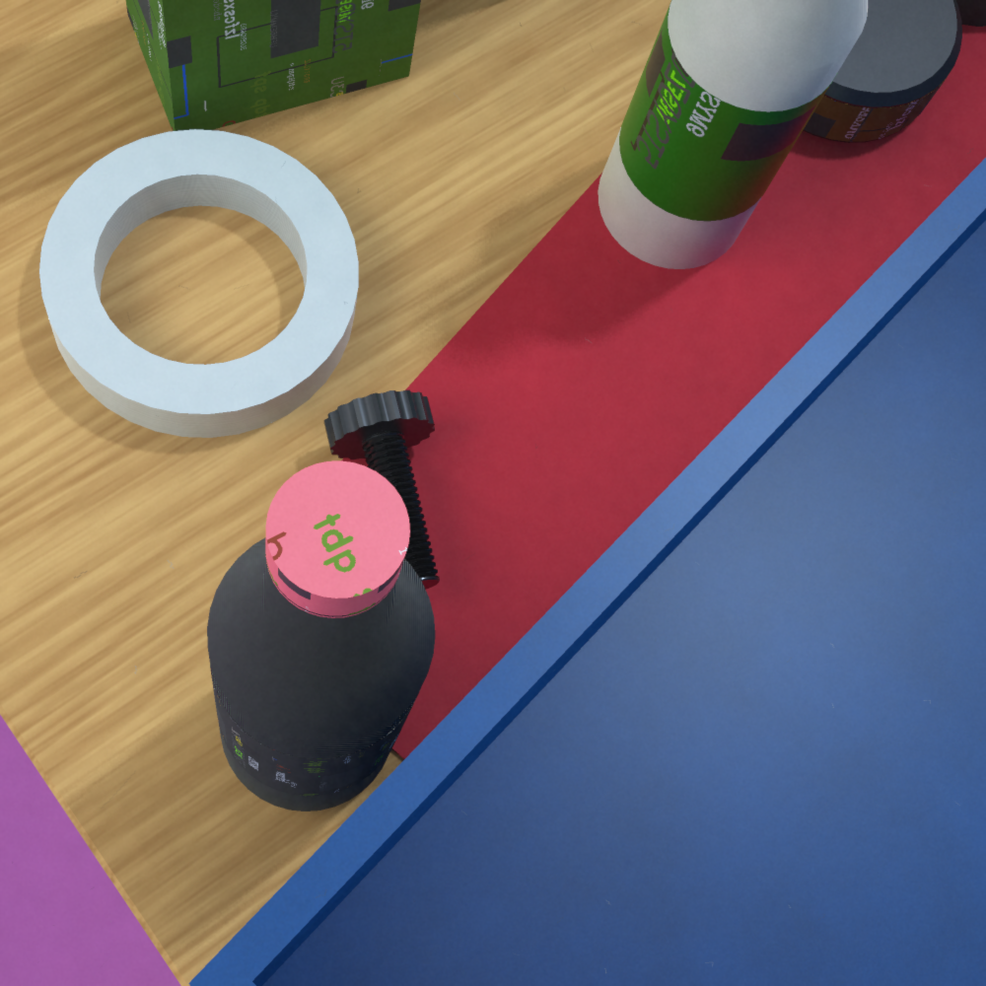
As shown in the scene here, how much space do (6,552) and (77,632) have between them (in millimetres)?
38

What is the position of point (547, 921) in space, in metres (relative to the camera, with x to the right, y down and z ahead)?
(0.018, 0.145, 0.534)

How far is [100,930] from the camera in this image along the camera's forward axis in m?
1.155

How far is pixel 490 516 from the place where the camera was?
1.904 ft

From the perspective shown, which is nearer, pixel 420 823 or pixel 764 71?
pixel 764 71

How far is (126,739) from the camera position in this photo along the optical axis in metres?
0.539

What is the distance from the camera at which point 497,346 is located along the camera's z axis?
60.2 cm

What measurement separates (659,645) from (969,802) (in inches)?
4.90

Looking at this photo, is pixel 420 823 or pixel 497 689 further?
pixel 420 823

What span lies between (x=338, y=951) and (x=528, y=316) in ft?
0.800

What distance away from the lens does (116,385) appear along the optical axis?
1.816 ft

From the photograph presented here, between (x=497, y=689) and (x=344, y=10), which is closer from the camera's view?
(x=497, y=689)

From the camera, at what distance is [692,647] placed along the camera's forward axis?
57.2 centimetres

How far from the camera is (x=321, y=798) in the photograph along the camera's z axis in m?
0.508

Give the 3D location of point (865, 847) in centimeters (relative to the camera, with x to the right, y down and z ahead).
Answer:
(13.1, 12.5, 55.8)

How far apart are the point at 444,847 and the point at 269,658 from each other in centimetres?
17.8

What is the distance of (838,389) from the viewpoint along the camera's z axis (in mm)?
613
